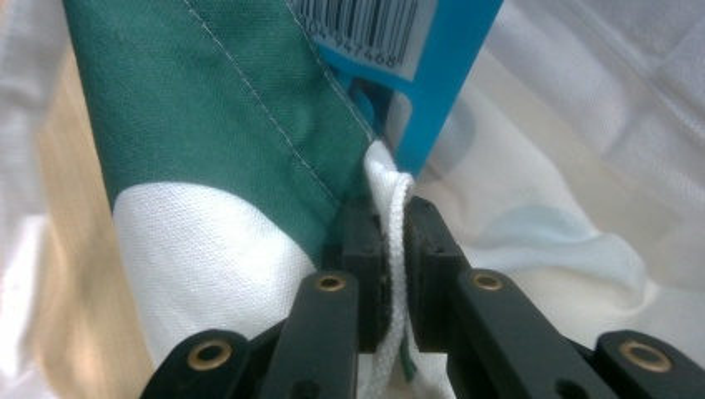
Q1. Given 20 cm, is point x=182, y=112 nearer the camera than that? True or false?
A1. True.

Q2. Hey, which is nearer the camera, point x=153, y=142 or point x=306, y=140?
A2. point x=153, y=142

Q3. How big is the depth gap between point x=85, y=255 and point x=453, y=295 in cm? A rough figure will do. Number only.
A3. 14

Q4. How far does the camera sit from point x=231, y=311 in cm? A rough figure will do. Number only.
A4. 9

